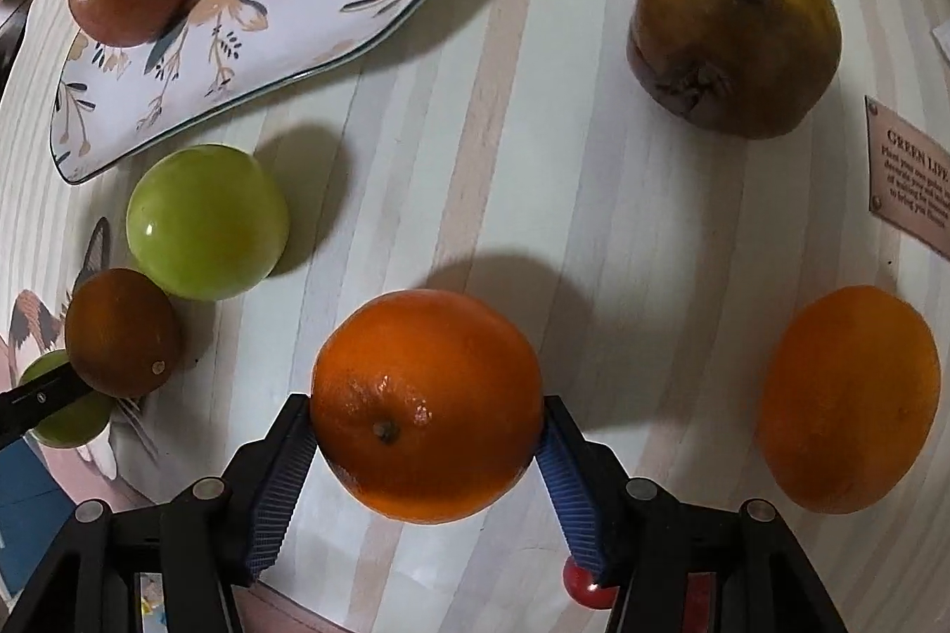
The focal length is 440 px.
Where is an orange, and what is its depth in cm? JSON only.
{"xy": [427, 389], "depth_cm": 9.2}
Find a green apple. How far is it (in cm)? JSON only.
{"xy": [209, 215], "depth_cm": 11.3}
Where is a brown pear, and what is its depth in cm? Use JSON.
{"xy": [733, 27], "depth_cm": 6.1}
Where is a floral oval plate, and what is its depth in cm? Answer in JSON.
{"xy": [256, 34], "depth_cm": 15.6}
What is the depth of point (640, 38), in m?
0.09
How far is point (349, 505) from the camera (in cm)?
15.1
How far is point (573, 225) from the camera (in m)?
0.13
